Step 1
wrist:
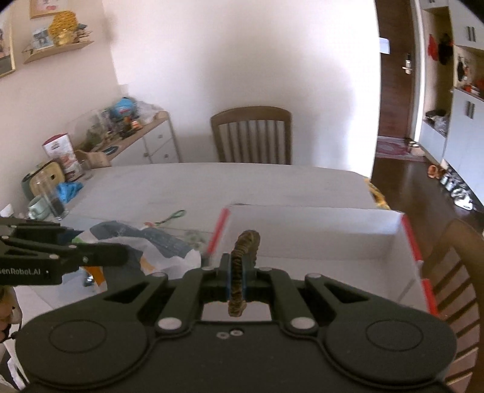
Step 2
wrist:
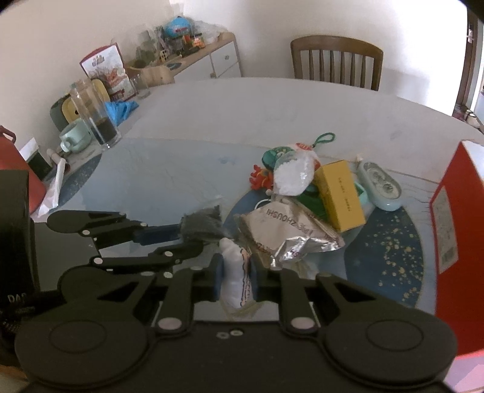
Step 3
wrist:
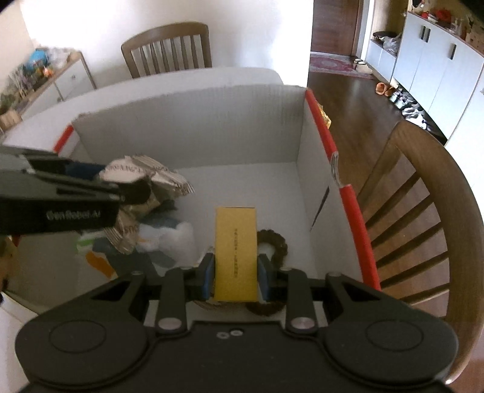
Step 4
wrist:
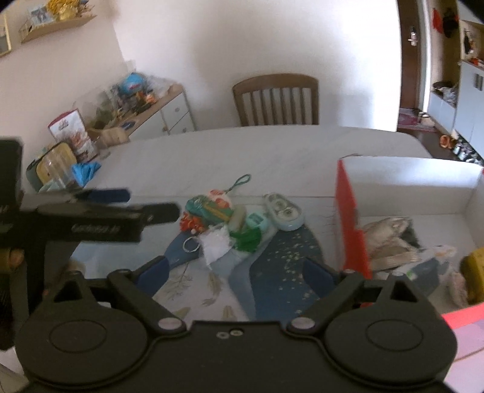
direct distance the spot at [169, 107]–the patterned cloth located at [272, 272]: 108 centimeters.
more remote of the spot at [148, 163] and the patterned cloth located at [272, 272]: The spot at [148, 163].
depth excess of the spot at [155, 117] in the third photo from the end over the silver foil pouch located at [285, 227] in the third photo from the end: 31 centimeters.
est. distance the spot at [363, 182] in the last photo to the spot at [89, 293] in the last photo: 32 centimeters.
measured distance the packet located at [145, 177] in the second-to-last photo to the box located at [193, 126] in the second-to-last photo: 9 centimeters.
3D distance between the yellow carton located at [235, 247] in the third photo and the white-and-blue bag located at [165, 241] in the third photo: 6 centimeters.
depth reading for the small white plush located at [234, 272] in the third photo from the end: 13 centimeters.
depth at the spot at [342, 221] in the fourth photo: 26 centimeters.
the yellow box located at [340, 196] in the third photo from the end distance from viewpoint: 21 centimeters.
